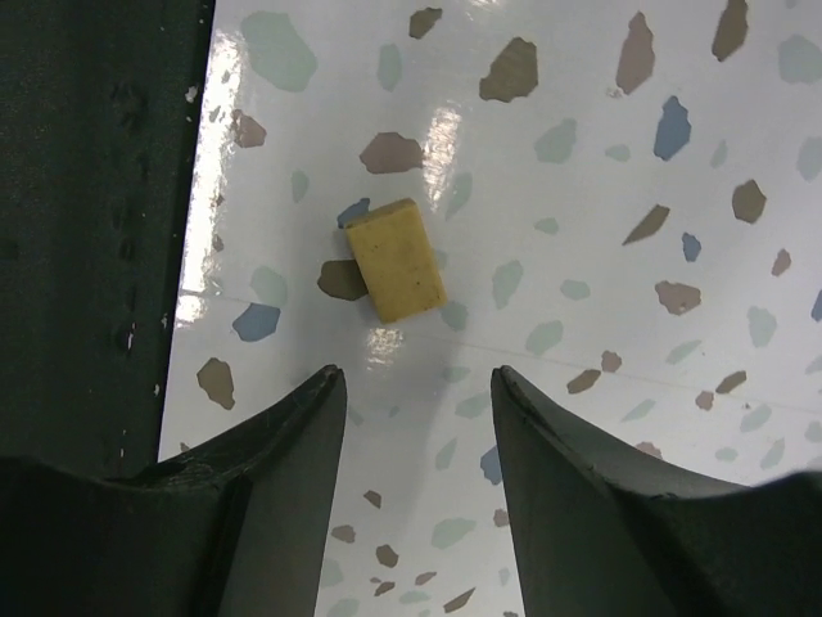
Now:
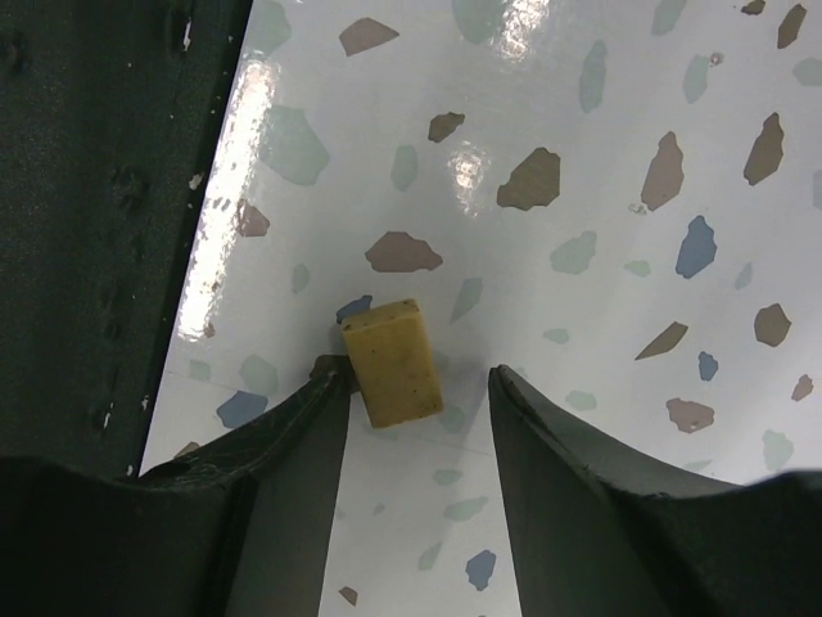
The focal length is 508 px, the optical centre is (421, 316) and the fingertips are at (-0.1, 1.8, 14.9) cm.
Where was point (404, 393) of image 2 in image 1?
[408, 286]
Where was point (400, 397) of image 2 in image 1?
[404, 291]
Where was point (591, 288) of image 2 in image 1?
[575, 176]
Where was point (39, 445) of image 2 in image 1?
[69, 370]
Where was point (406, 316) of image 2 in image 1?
[405, 210]
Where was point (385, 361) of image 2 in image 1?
[388, 256]
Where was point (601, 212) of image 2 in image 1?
[579, 99]
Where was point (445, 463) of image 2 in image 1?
[452, 359]
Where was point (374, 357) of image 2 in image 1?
[377, 253]
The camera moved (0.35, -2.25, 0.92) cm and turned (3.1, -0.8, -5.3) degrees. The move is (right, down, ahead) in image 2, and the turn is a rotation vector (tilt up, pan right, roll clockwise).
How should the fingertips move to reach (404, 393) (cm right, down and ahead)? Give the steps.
In image 1: (408, 286)
Lens distortion: small
With the camera's turn undone = (408, 286) rotated by (-3.1, 0.8, 5.3) degrees = (417, 313)
Disparity in y = 313 - 393 = -80 px
Pixels from centre = 313 - 316 = -3 px
Depth = (focal length × move down - pixels from centre × move ahead) / disparity = (508 × (-2.25) - (-3) × 0.92) / (-80) = (-1143 - (-2.76)) / (-80) = -1140.24 / (-80) = 14.3 cm
Right of the camera = (x - centre x) × depth / focal length = (404 - 421) × 14.3 / 508 = -0.5 cm
Down from the camera = (y - centre y) × depth / focal length = (393 - 316) × 14.3 / 508 = 2.2 cm
Offset = (right, down, depth) - fingertips = (-0.5, 2.2, 14.3) - (-0.1, 1.8, 14.9) = (-0.4, 0.4, -0.6) cm
Between the fingers? yes
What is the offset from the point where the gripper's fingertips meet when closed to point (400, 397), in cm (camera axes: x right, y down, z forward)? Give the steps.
In image 1: (404, 291)
Lens distortion: small
With the camera's turn undone = (404, 291) rotated by (-3.1, 0.8, 5.3) degrees = (412, 317)
Disparity in y = 317 - 397 = -80 px
Pixels from centre = 317 - 316 = 1 px
Depth = (focal length × move down - pixels from centre × move ahead) / disparity = (508 × (-2.25) - 1 × 0.92) / (-80) = (-1143 - 0.92) / (-80) = -1143.92 / (-80) = 14.3 cm
Right of the camera = (x - centre x) × depth / focal length = (400 - 421) × 14.3 / 508 = -0.6 cm
Down from the camera = (y - centre y) × depth / focal length = (397 - 316) × 14.3 / 508 = 2.3 cm
Offset = (right, down, depth) - fingertips = (-0.6, 2.3, 14.3) - (-0.1, 1.8, 14.9) = (-0.5, 0.5, -0.6) cm
Between the fingers? yes
